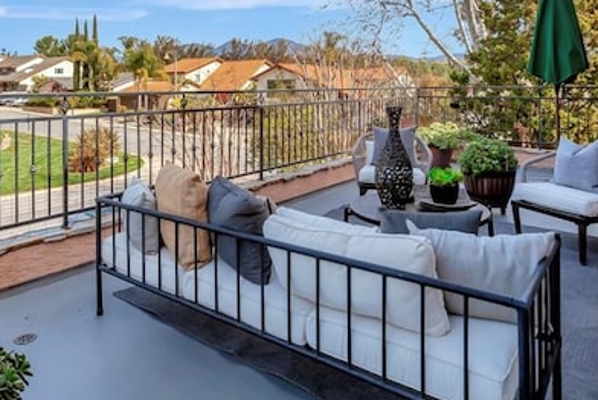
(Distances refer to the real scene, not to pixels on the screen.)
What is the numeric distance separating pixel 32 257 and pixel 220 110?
6.97 ft

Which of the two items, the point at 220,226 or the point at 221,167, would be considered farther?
the point at 221,167

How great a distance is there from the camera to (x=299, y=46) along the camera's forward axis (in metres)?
18.3

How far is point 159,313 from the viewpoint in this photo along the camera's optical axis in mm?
2933

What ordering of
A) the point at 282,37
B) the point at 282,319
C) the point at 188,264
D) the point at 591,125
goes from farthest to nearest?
the point at 282,37 → the point at 591,125 → the point at 188,264 → the point at 282,319

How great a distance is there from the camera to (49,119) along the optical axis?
145 inches

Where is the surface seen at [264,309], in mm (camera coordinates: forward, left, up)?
(2155, 141, -434)

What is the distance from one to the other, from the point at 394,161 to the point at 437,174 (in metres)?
0.40

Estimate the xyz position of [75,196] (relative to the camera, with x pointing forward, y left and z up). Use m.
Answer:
(6.61, 2.84, 0.05)

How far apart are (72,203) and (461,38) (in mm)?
10957

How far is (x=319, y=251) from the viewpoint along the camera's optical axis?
6.17 ft

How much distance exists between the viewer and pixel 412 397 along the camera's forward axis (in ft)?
5.77

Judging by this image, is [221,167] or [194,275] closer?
[194,275]

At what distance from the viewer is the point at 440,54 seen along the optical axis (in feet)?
44.3

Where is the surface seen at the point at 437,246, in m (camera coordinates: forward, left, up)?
(1.84, -0.46, -0.15)

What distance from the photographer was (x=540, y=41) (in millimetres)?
5702

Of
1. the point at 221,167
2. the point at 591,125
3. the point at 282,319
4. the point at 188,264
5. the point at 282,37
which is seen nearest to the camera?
the point at 282,319

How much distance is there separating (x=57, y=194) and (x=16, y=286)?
302 centimetres

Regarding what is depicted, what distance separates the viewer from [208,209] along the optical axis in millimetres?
2463

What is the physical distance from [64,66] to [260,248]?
111 ft

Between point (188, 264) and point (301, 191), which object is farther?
point (301, 191)

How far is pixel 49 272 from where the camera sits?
11.4ft

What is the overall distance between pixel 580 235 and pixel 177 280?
2.83 meters
